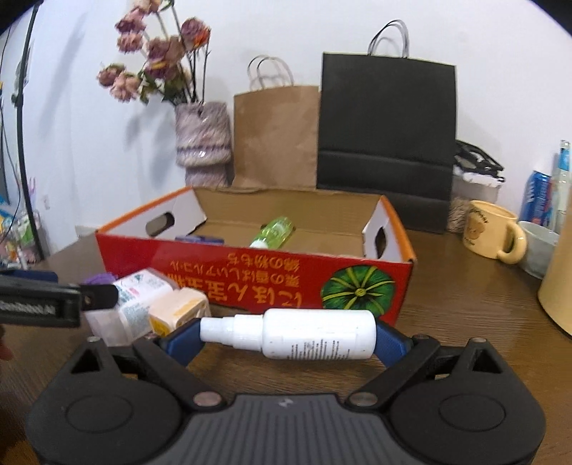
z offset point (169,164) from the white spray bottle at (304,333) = 58.7cm
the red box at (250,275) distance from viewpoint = 22.1cm
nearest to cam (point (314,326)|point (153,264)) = Point (314,326)
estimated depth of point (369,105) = 40.2cm
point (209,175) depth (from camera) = 57.4cm
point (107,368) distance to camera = 6.0cm
